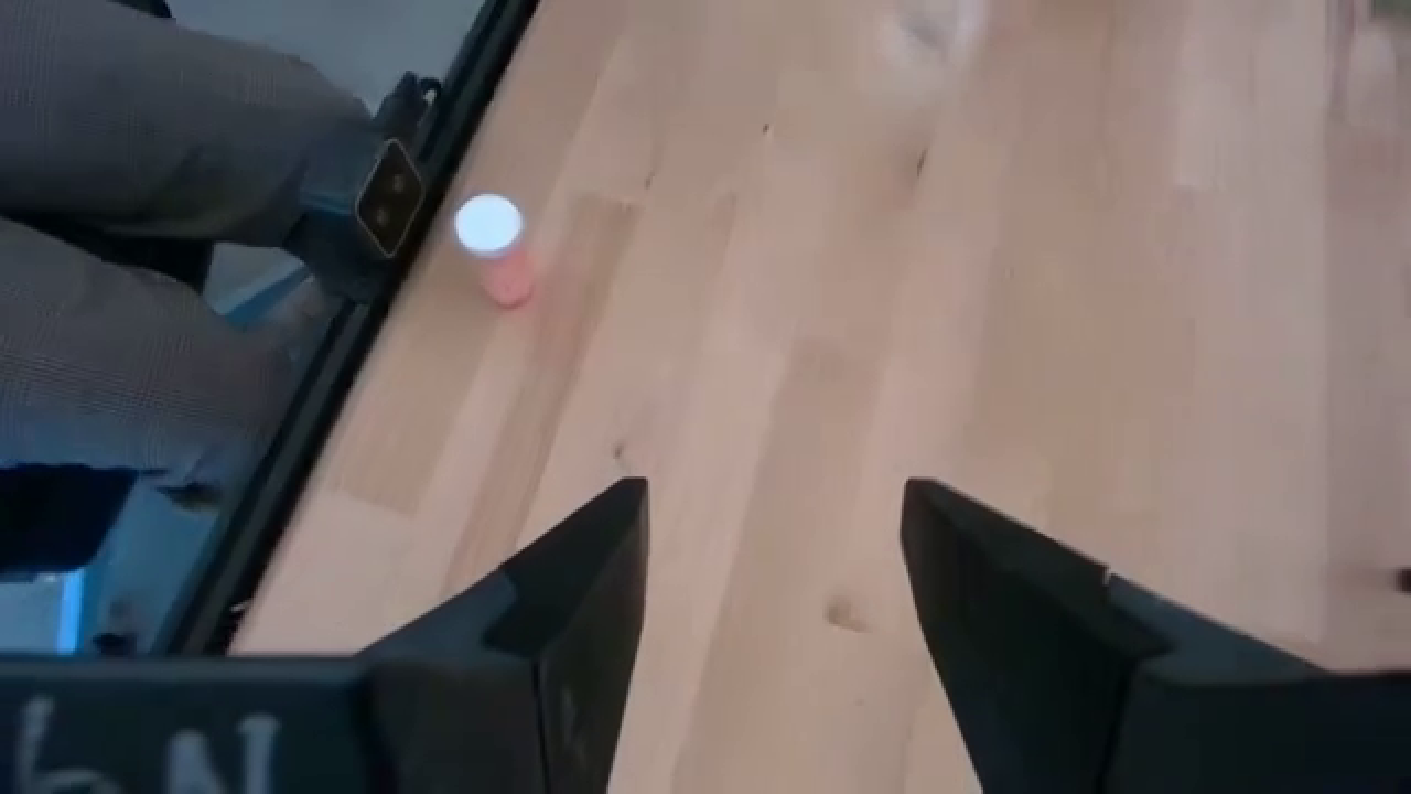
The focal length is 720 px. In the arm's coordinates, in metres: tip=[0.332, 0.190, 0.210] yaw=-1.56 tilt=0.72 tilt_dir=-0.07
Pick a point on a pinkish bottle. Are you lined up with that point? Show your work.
Pinkish bottle: pixel (490, 245)
Going straight down, the gripper lands at: (693, 610)
Gap right in the image ≈ -0.090 m
Gap up in the image ≈ 0.136 m
Image right, in the arm's axes = (cos(yaw), sin(yaw)) = (cos(-1.56), sin(-1.56)) = (0.011, -1.000)
Image up, in the arm's axes = (-sin(yaw), cos(yaw)) = (1.000, 0.011)
Move = gap right × image right + gap up × image up = -0.090 × (0.011, -1.000) + 0.136 × (1.000, 0.011) = (0.135, 0.091) m
Target = tip + move = (0.332, 0.190) + (0.135, 0.091) = (0.467, 0.281) m
Length of the move = √(0.135² + 0.091²) = 0.163 m
Lined up (within 0.02 m)? 0.163 ≥ 0.02, so no
